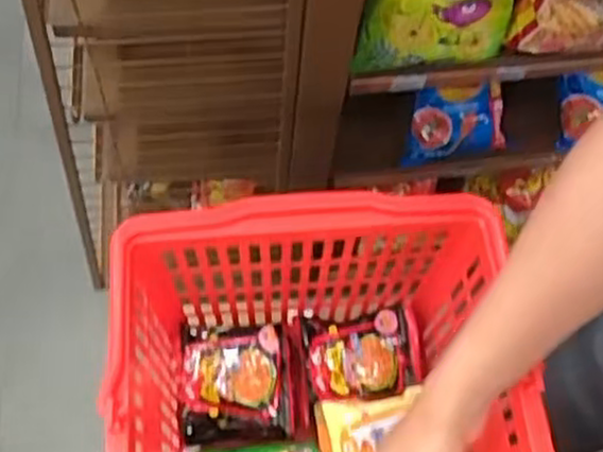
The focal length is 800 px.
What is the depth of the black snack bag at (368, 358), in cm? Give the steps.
Edge pixels: (304, 350), (420, 350)
True size ≈ 10.4 cm
Size in pixels = 420 - 304 = 116 px
Depth = focal length · true size / size in pixels = 800 · 10.4 / 116 = 71.7 cm
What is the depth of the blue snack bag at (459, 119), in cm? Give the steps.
Edge pixels: (407, 136), (504, 137)
True size ≈ 13.6 cm
Size in pixels = √((504 - 407)² + (137 - 136)²) = 97 px
Depth = focal length · true size / size in pixels = 800 · 13.6 / 97 = 112.2 cm
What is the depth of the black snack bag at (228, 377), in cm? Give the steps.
Edge pixels: (235, 329), (235, 440)
True size ≈ 9.5 cm
Size in pixels = 440 - 329 = 111 px
Depth = focal length · true size / size in pixels = 800 · 9.5 / 111 = 68.5 cm
